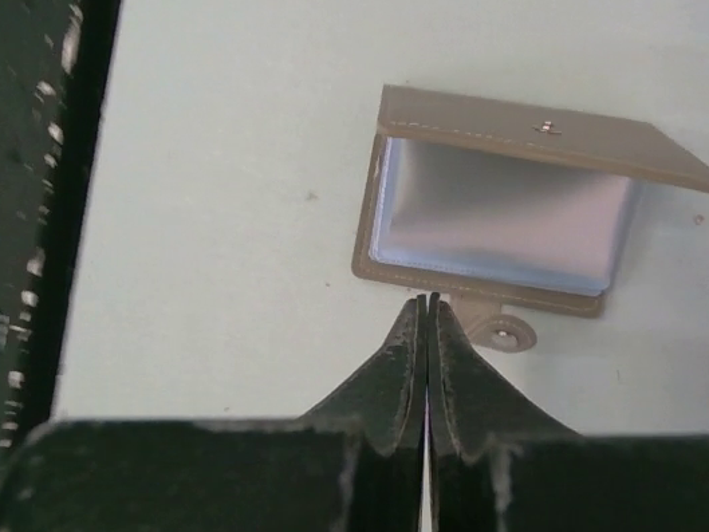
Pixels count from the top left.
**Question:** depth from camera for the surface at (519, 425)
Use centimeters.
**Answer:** 7.2 centimeters

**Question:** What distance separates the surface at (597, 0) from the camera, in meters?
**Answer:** 0.221 meters

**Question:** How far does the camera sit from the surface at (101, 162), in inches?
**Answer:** 9.6 inches

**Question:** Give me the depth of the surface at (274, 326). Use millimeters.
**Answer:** 244 millimeters

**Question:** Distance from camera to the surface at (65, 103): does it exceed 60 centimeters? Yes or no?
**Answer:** no

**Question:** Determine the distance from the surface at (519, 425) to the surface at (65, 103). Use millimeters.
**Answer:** 233 millimeters

